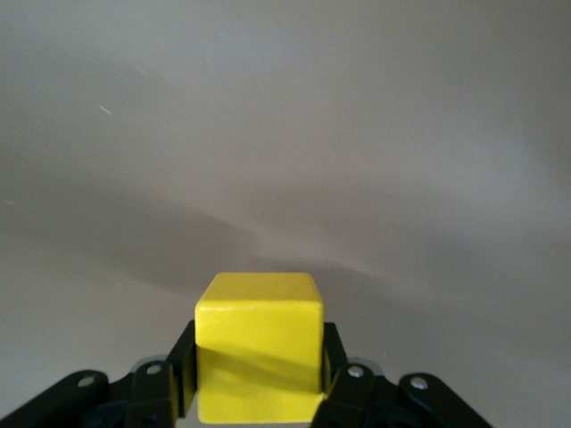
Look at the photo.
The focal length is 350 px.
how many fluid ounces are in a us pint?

there are 16 us fluid ounces in a us pint.

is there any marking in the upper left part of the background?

yes, there's a small, thin whitish scratch-like mark there.

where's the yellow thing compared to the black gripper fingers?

it's in between the two black fingers.

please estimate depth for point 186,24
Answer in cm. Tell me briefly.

It's roughly 20.1cm from the lens.

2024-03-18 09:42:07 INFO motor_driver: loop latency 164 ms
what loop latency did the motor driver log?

it logged a loop latency of 164 ms.

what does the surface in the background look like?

it's a plain, smooth grey surface with soft shadows and a slight sheen.

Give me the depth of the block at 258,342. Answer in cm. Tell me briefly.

13.4cm, roughly.

